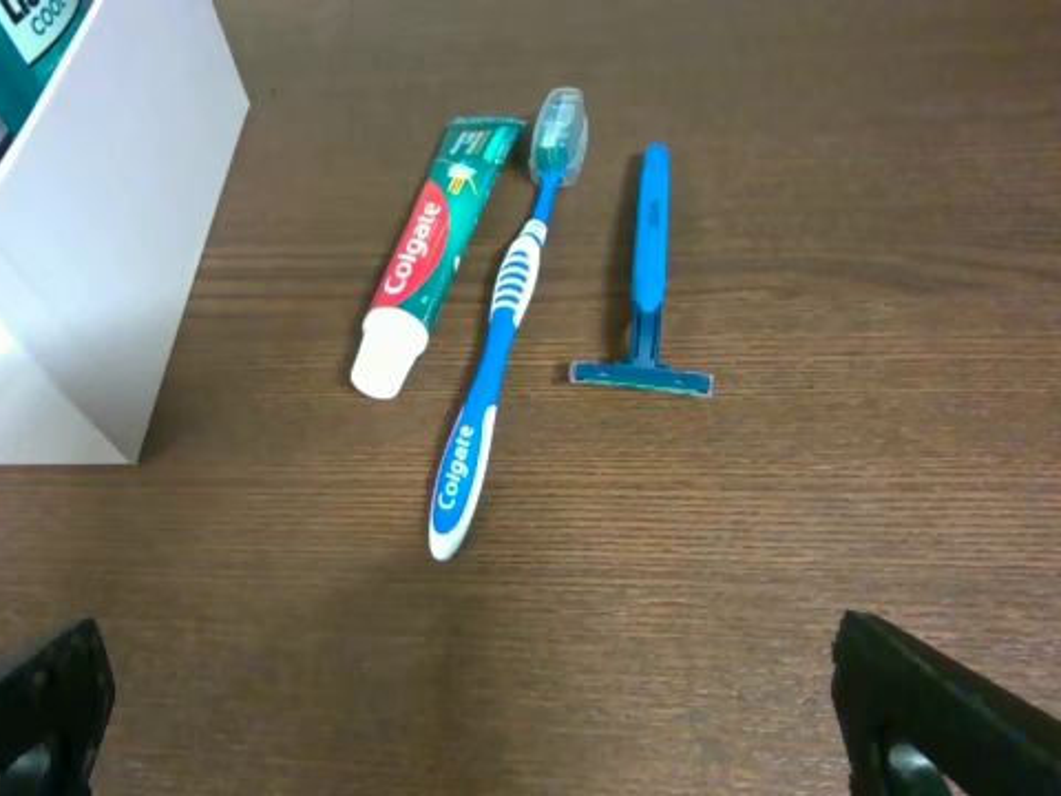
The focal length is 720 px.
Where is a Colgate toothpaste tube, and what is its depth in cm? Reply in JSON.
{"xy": [476, 144], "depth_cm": 28.5}
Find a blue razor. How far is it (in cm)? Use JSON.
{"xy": [639, 374], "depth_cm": 22.4}
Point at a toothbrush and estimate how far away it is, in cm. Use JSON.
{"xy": [560, 129], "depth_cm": 27.1}
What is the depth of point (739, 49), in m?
0.323
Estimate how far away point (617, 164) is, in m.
0.289
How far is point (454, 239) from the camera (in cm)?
25.4
